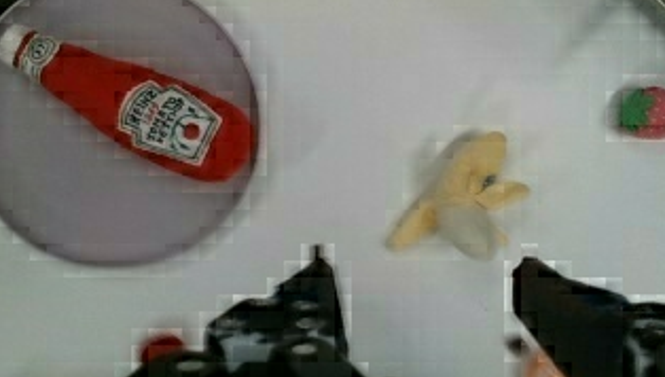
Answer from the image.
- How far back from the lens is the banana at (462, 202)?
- around 57.7 centimeters
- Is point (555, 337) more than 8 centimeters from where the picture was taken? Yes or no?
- yes
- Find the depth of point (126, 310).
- around 56.3 centimeters
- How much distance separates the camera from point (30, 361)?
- around 55.7 centimeters
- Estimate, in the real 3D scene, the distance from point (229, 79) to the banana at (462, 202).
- around 22.9 centimeters
